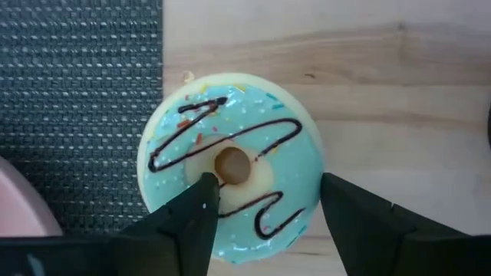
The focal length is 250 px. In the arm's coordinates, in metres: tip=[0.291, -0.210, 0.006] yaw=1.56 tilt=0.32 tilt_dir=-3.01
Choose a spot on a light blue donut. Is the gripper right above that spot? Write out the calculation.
Light blue donut: pixel (229, 165)
Spot straight below the gripper: (270, 181)
Offset right in the picture: about -0.017 m
Offset up in the picture: about 0.007 m
Picture right, in the arm's axes = (cos(yaw), sin(yaw)) = (cos(1.56), sin(1.56)) = (0.011, 1.000)
Picture up, in the arm's axes = (-sin(yaw), cos(yaw)) = (-1.000, 0.011)
Move = offset right * picture right + offset up * picture up = -0.017 * (0.011, 1.000) + 0.007 * (-1.000, 0.011) = (-0.007, -0.017) m
Target = tip + move = (0.291, -0.210) + (-0.007, -0.017) = (0.284, -0.227) m
Length of the move = sqrt((-0.007)^2 + (-0.017)^2) = 0.018 m
Lined up (within 0.02 m)? 0.018 < 0.02, so yes
